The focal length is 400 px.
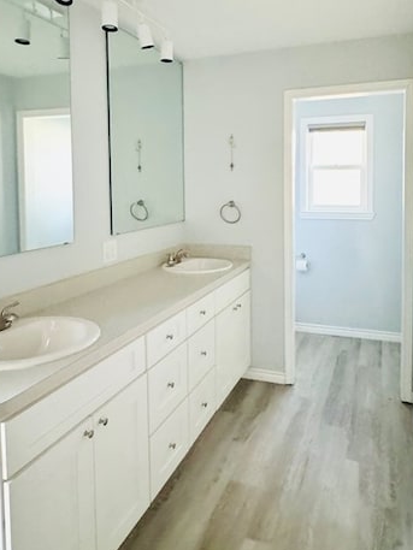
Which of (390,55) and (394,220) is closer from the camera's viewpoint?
(390,55)

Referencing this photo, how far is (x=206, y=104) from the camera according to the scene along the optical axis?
9.19 feet

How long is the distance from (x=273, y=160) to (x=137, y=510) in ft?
6.91

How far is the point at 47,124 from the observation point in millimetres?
1811

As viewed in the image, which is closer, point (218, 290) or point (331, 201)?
point (218, 290)

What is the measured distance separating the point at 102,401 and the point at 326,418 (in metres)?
1.66

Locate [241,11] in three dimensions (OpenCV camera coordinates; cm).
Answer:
(20, -148, 197)

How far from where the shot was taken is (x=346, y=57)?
2381mm

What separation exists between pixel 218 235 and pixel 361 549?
1948 mm

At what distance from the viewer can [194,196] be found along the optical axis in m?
3.03

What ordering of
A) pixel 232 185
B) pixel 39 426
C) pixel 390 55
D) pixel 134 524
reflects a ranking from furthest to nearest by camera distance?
pixel 232 185, pixel 390 55, pixel 134 524, pixel 39 426

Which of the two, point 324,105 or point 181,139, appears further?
point 324,105

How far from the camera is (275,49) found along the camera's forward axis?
254 cm

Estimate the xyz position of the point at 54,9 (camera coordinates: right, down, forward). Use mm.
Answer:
(-720, -1278, 1737)

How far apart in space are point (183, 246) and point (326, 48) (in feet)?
5.78

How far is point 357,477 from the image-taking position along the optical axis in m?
2.15

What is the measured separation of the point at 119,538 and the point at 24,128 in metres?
1.67

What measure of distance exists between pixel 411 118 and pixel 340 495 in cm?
214

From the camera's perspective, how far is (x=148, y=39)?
1.89 m

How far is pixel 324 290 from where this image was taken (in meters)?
3.91

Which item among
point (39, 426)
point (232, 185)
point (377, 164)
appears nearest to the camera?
point (39, 426)

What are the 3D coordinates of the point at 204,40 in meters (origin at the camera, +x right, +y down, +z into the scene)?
(-0.01, -1.57, 2.39)

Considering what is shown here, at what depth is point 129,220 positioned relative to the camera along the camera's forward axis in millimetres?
2457
